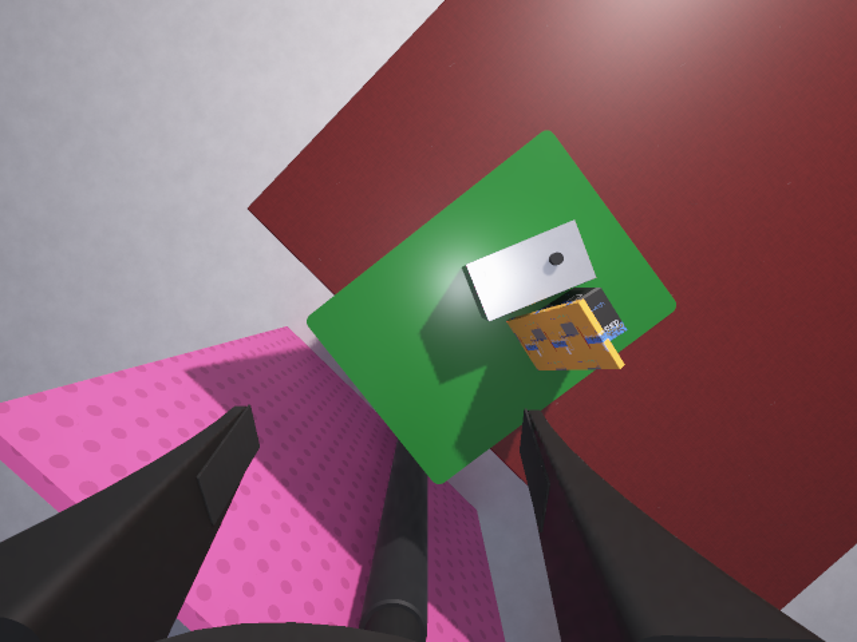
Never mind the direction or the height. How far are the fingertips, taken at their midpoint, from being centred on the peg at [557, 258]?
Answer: 0.167 m
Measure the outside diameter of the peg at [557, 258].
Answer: 0.014 m
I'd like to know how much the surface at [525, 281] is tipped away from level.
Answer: 0 deg
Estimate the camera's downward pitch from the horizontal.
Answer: 85 deg
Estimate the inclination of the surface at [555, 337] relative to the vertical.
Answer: 22 deg
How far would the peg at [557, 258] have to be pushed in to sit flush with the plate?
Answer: 0.008 m
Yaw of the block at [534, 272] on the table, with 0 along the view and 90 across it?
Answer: 67 deg
